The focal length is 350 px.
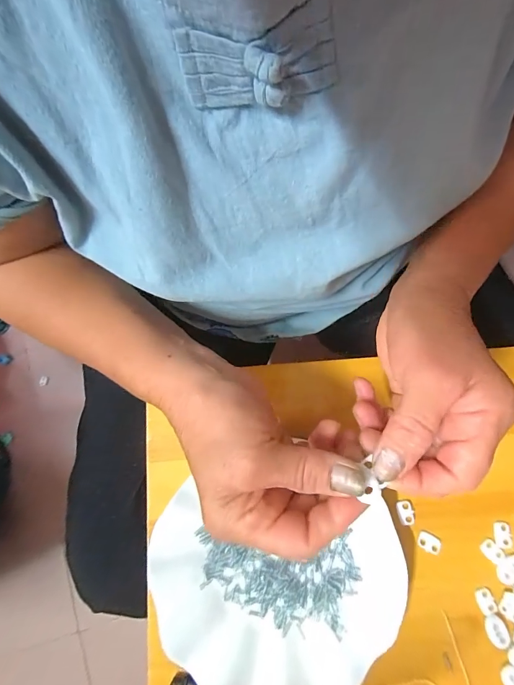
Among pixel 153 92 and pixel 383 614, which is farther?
pixel 383 614

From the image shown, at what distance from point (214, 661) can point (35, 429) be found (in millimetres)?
767

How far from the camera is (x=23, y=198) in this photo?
0.643 feet

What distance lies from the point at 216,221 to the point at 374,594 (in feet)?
0.971

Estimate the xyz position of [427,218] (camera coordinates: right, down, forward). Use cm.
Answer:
(11.3, -8.4, 22.0)

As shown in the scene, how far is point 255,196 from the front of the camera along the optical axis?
0.204 meters

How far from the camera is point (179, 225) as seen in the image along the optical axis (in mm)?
208

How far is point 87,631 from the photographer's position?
0.810 metres

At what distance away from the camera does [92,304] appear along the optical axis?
0.879 feet

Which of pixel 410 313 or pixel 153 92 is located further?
pixel 410 313

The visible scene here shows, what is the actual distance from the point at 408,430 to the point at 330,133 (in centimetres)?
16.3

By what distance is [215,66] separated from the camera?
155 mm

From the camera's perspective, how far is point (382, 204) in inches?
8.44

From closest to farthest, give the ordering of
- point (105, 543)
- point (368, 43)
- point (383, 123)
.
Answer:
point (368, 43) < point (383, 123) < point (105, 543)

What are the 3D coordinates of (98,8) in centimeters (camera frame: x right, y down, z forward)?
(-6.3, -13.5, 13.6)

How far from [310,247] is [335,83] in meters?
0.093

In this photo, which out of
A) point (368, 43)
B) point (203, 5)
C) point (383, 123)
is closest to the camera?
point (203, 5)

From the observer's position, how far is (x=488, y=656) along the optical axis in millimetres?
279

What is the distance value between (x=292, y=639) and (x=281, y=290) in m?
0.269

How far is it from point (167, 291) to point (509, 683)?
1.282 feet

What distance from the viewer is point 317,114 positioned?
0.577 feet

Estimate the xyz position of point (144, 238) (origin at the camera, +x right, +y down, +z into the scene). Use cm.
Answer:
(-6.5, -6.3, 20.9)

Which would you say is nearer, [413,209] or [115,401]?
[413,209]
